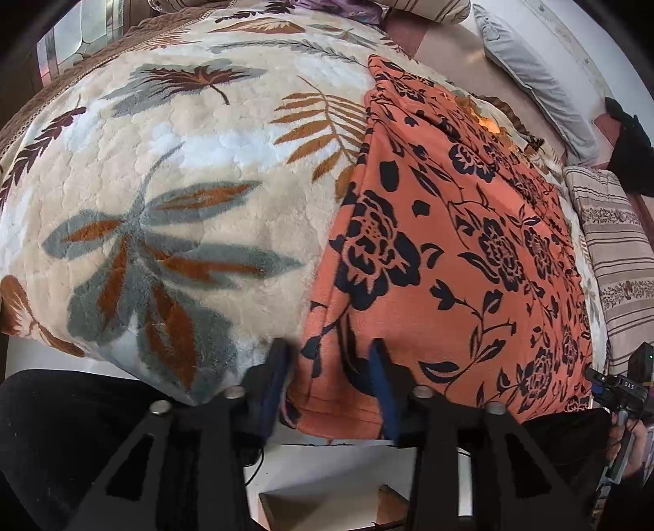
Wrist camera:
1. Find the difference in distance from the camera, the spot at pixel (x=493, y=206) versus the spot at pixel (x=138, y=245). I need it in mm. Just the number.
105
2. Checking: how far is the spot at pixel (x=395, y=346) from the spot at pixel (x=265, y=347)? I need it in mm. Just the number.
66
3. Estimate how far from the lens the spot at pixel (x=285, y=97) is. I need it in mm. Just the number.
174
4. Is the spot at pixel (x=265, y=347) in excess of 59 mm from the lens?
Yes
